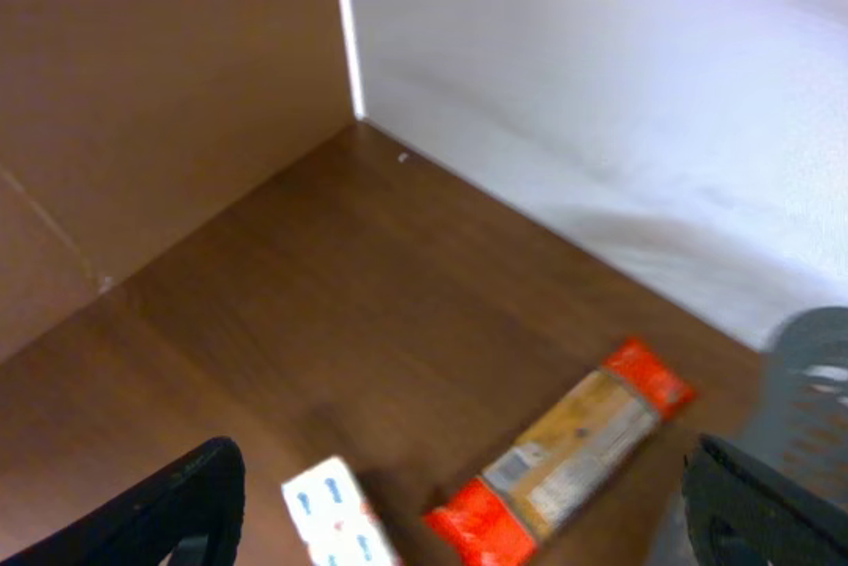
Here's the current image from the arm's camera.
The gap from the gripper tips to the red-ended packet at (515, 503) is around 41cm.
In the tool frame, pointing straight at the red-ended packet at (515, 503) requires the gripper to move down.
